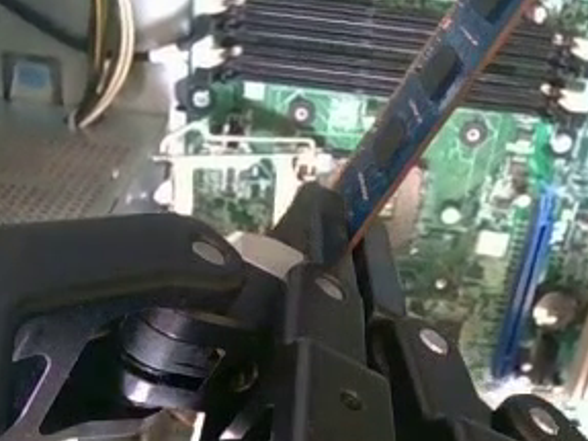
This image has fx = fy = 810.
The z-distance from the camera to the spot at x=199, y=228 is 11.5 cm.
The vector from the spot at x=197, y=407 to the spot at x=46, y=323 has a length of 3.0 cm.
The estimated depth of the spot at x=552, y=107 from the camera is 32.9 cm.
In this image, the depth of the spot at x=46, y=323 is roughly 8.6 cm.
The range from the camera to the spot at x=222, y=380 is 11.0 cm.
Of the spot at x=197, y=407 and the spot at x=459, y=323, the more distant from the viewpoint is the spot at x=459, y=323.
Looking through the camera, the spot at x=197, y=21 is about 32.1 cm away.
